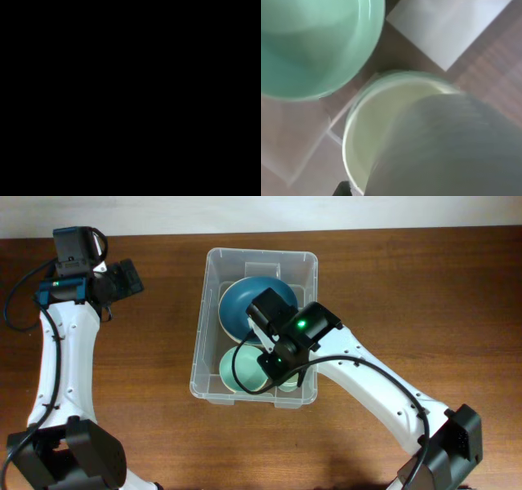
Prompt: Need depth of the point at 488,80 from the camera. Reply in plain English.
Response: 10.0 inches or so.

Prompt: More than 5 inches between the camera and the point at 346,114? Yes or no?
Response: Yes

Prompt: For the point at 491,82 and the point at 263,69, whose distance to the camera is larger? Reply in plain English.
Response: The point at 491,82 is the farther one.

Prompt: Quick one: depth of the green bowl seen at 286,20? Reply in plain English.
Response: Close to 7.7 inches.

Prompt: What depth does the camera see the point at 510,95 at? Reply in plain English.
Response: Looks like 10.2 inches.

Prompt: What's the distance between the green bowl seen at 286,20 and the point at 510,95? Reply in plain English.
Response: I'd say 8.3 inches.

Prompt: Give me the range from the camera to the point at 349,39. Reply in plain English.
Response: 8.0 inches.

